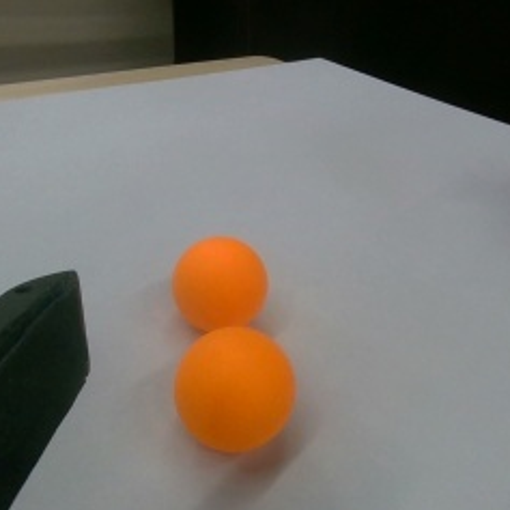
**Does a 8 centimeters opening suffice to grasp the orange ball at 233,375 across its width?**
Yes

